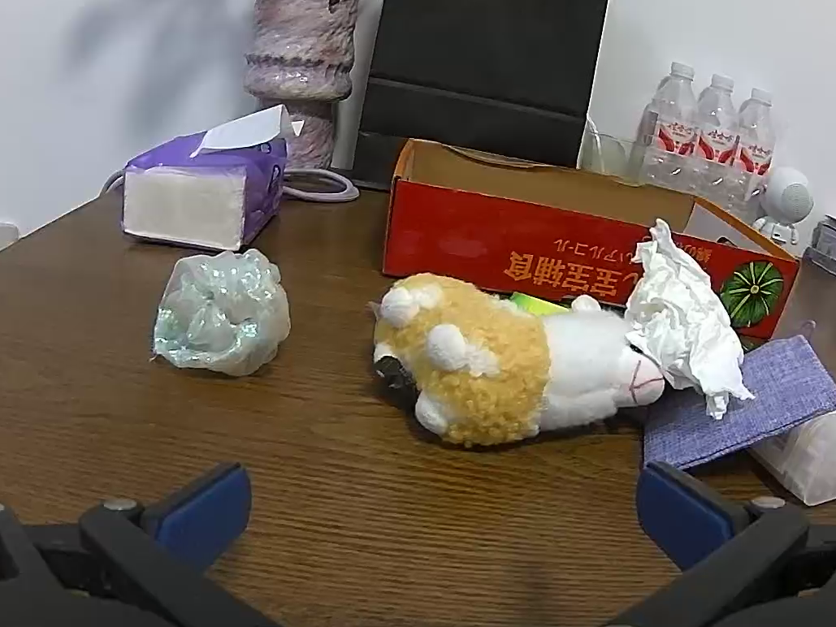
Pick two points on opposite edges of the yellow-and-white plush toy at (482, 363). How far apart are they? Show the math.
True size ~ 13.8 cm
Endpoints: (375, 349), (663, 389)
Size in pixels = sqrt((663 - 375)**2 + (389 - 349)**2) = 291 px
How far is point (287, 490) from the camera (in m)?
0.222
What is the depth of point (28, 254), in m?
0.376
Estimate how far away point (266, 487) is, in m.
0.221
